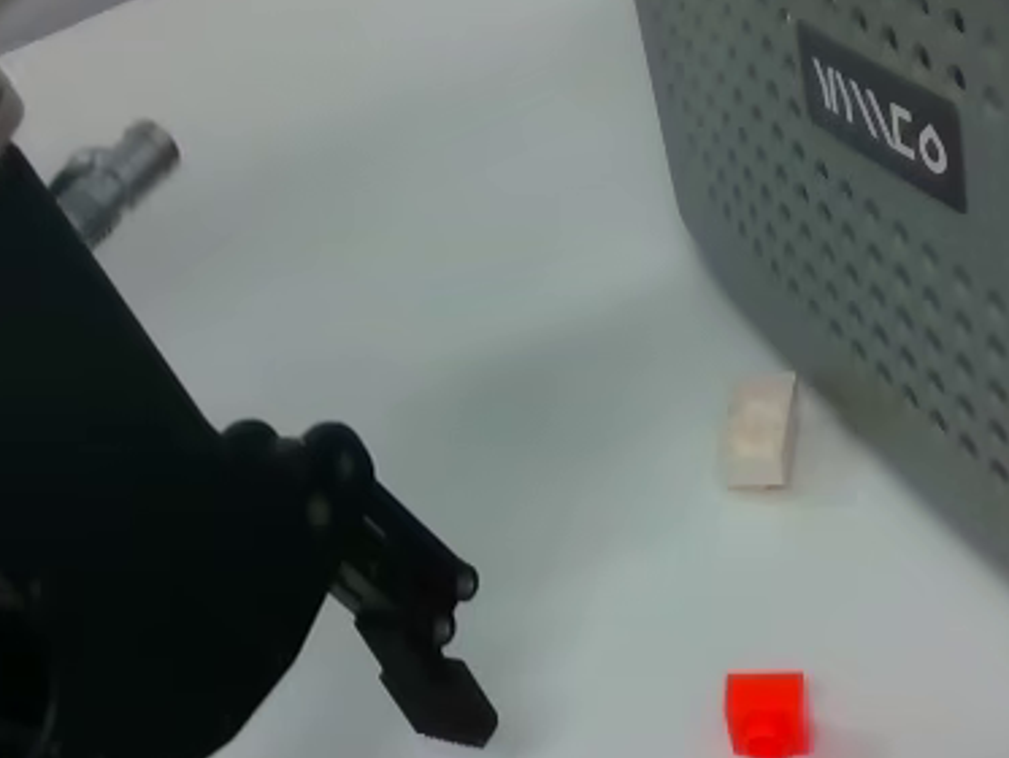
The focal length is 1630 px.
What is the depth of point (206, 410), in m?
0.48
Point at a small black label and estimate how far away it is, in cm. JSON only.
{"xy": [872, 109], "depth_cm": 31.3}
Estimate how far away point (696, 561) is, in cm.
38.5
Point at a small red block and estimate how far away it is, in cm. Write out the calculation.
Pixel: (764, 705)
Opposite edges: (726, 719), (804, 716)
Apparent size = √((804 - 726)² + (719 - 716)²) = 78 px
True size ≈ 1.6 cm
Distance = focal length · true size / apparent size = 1630 · 1.6 / 78 = 33.4 cm
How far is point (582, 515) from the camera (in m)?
0.41
